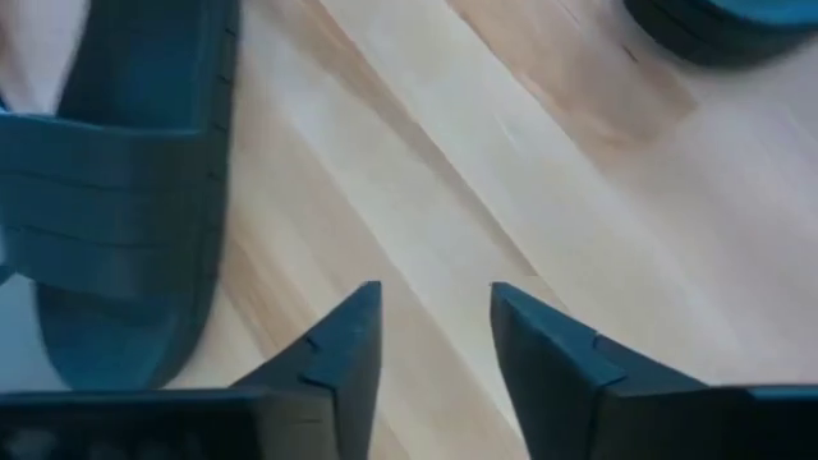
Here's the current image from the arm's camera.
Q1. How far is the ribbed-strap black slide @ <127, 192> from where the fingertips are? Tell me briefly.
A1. 12.7 cm in a straight line.

